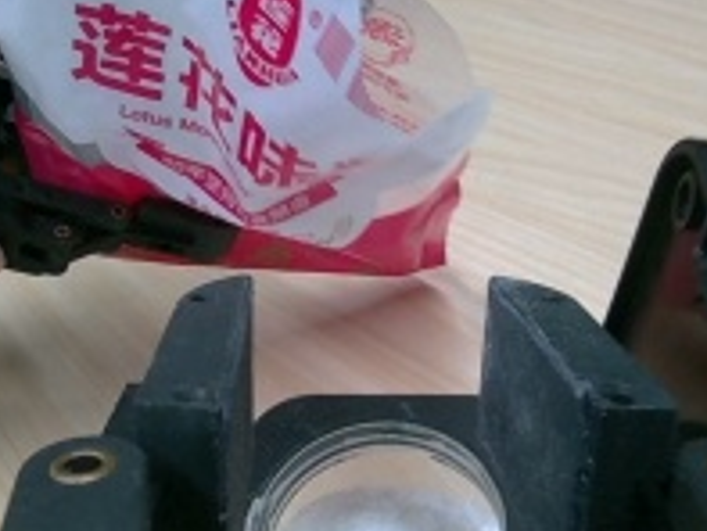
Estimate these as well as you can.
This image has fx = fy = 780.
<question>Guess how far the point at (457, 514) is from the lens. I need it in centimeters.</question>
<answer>Around 18.2 centimeters.</answer>
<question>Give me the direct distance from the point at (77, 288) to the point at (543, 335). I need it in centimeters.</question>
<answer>Around 33.8 centimeters.</answer>
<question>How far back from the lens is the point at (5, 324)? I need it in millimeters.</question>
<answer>Around 373 millimeters.</answer>
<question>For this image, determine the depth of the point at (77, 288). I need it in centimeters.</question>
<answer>Around 38.5 centimeters.</answer>
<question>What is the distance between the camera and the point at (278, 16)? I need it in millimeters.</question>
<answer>Around 200 millimeters.</answer>
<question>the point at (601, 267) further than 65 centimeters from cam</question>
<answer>No.</answer>
